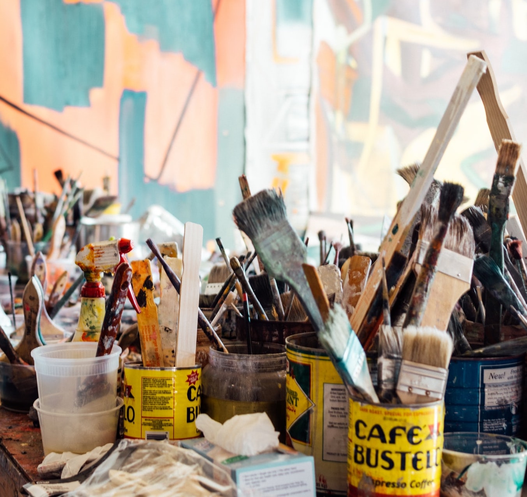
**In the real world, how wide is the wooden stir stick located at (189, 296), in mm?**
roughly 24 millimeters

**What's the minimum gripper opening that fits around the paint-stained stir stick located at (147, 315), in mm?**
My estimate is 25 millimeters.

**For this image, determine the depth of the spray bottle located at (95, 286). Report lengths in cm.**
About 121.8 centimeters from the camera.

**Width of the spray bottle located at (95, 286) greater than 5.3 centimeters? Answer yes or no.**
yes

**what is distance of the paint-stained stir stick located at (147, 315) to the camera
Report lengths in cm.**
Roughly 110.1 centimeters.

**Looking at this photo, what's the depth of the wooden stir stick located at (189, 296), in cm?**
It's roughly 108.0 centimeters from the lens.

